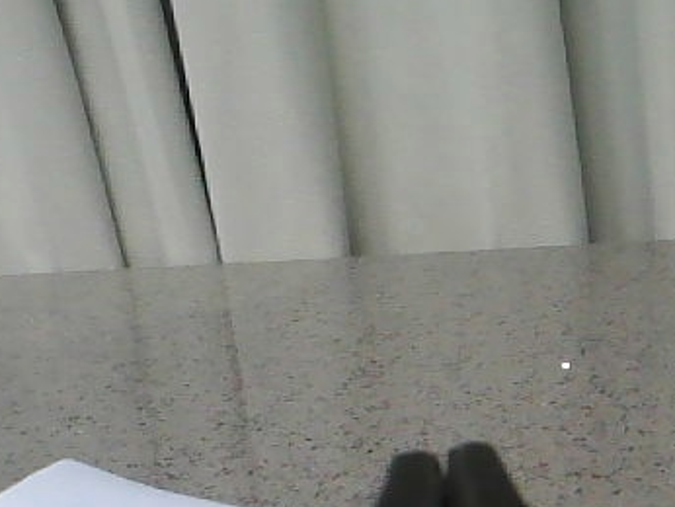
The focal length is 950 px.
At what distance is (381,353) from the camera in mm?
486

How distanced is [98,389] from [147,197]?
0.785 feet

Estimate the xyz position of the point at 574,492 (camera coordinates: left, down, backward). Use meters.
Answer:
(-0.084, 0.085, -0.331)

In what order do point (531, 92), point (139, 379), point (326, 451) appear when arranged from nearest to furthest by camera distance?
point (326, 451) < point (139, 379) < point (531, 92)

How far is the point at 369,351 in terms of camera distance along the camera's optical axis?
1.613ft

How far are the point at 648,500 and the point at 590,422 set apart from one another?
0.06m

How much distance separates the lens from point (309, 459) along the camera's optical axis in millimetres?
387

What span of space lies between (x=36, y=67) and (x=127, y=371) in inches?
11.03

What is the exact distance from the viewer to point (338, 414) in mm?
424

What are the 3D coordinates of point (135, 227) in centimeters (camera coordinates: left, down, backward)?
(14.6, -1.9, -72.1)

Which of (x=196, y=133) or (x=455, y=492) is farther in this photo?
(x=196, y=133)

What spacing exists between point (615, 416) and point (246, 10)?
0.39 metres

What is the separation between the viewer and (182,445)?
41.9 centimetres

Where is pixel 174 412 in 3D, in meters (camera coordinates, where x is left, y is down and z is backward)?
(0.074, 0.074, -0.453)

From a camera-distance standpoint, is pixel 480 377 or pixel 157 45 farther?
pixel 157 45

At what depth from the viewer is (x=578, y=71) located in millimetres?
616

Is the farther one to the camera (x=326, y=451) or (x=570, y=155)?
(x=570, y=155)

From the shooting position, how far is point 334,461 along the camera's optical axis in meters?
0.38

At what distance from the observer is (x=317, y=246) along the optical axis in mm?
683

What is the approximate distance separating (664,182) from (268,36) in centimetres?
28.0

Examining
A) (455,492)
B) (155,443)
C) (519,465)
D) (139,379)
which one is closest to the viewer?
(455,492)

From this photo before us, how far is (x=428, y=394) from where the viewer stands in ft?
1.41

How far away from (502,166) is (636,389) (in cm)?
25.7
